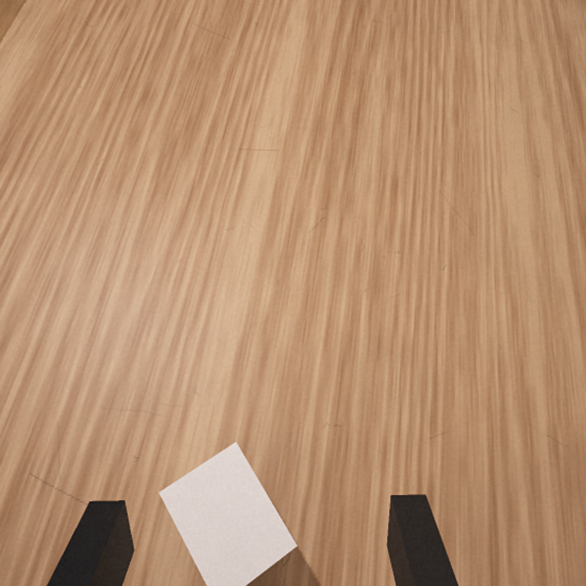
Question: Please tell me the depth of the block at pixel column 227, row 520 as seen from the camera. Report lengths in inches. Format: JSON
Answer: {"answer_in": 7.7}

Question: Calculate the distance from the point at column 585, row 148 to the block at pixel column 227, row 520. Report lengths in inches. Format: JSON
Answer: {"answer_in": 15.4}

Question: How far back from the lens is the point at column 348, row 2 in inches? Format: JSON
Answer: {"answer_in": 16.8}

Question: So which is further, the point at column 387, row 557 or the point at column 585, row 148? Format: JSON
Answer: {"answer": "point at column 585, row 148"}

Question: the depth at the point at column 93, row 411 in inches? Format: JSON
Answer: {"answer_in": 10.2}

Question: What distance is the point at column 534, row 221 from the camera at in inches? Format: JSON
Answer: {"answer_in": 13.6}

